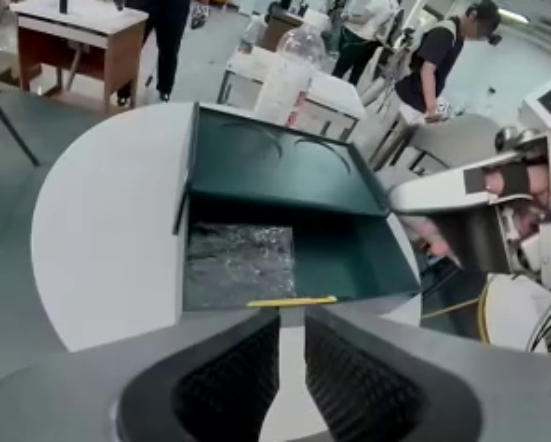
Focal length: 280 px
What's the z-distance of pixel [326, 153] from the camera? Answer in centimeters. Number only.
37.4
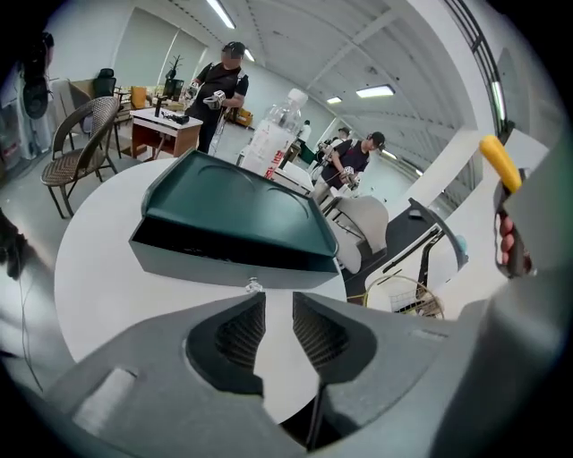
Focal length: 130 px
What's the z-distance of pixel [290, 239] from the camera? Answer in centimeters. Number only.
17.2
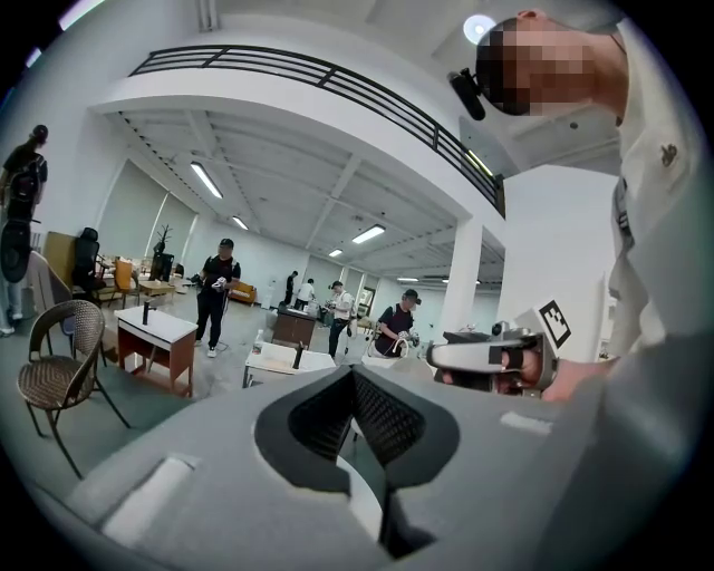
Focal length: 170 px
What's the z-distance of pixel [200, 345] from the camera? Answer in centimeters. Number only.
197.0
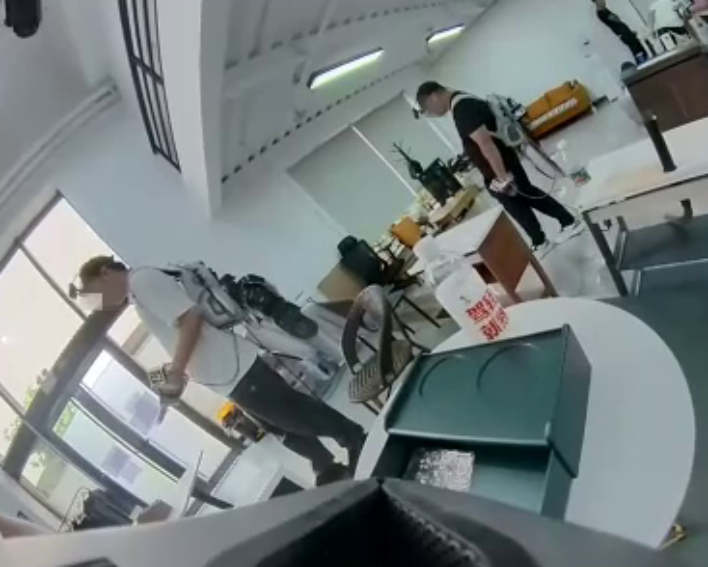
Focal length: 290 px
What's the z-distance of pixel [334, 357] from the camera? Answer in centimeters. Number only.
331.8
